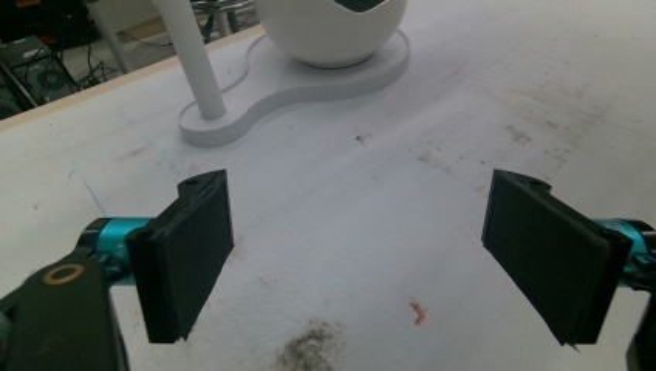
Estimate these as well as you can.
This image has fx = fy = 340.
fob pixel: Not in this picture
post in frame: Yes
